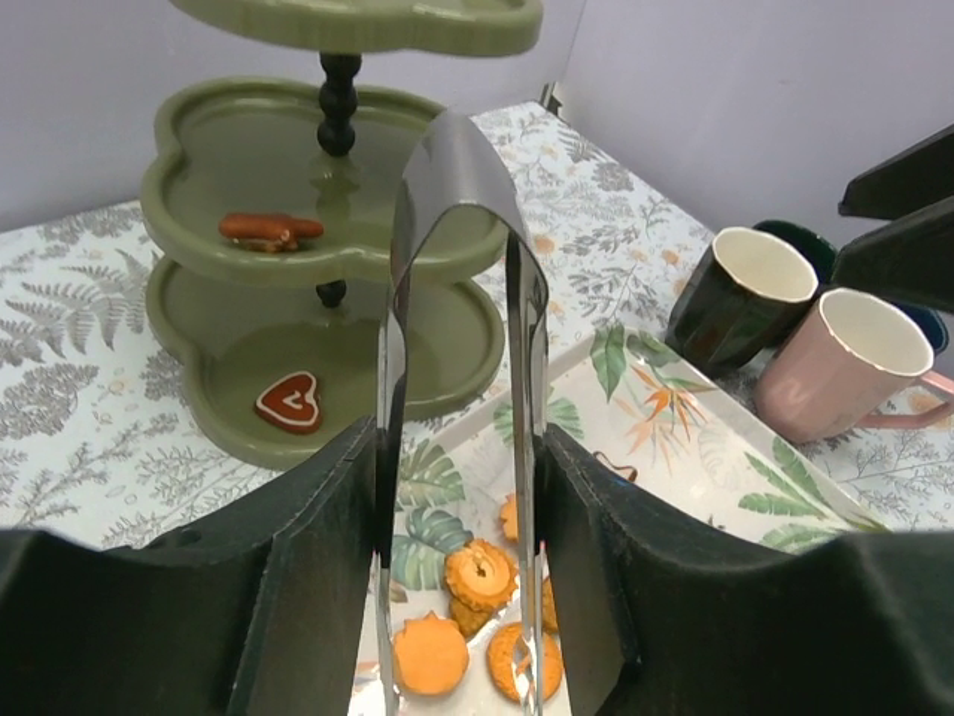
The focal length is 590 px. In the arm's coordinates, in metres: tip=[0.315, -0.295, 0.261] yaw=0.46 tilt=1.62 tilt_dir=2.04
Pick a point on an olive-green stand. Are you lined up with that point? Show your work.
Olive-green stand: at (249, 145)
Where the gripper would land if lowered vertically: (384, 676)
Gap right in the picture ≈ -0.127 m
Gap up in the picture ≈ 0.273 m
Picture right, in the arm's axes = (cos(yaw), sin(yaw)) = (cos(0.46), sin(0.46)) = (0.896, 0.444)
Picture up, in the arm's axes = (-sin(yaw), cos(yaw)) = (-0.444, 0.896)
Move = gap right × picture right + gap up × picture up = -0.127 × (0.896, 0.444) + 0.273 × (-0.444, 0.896) = (-0.235, 0.188) m
Target = tip + move = (0.315, -0.295) + (-0.235, 0.188) = (0.080, -0.107) m
Distance to move = √((-0.235)² + 0.188²) = 0.301 m
Lined up (within 0.02 m)? 0.301 ≥ 0.02, so no
